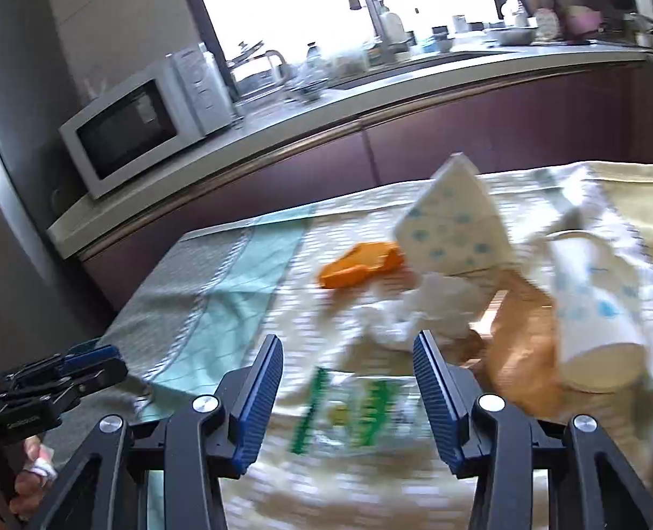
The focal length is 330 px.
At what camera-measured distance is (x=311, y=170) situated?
67.6 centimetres

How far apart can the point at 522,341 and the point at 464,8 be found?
167.6 cm

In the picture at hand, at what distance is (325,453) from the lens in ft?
0.575

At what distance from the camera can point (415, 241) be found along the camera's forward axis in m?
0.238

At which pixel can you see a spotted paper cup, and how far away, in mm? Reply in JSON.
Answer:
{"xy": [457, 224], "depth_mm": 223}

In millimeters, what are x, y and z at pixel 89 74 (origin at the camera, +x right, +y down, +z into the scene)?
(-880, -685, 823)

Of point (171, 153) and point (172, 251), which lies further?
point (171, 153)

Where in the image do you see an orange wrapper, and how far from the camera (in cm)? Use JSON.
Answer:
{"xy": [357, 267], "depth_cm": 28.2}

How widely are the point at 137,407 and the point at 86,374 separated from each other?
82 mm

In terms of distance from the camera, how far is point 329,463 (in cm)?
16.9

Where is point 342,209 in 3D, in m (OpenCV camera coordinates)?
(0.019, -0.068, 0.397)

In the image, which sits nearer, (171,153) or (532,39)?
(171,153)

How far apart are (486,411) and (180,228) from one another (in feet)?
2.295

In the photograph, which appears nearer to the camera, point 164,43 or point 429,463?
point 429,463

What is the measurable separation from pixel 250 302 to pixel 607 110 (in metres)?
1.329

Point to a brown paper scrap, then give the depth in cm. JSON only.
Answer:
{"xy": [521, 350], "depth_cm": 15.9}

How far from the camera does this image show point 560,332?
0.466 feet

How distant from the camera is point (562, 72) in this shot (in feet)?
2.211

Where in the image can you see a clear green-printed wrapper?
[352,410]

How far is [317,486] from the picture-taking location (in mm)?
157

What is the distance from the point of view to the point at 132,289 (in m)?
0.704
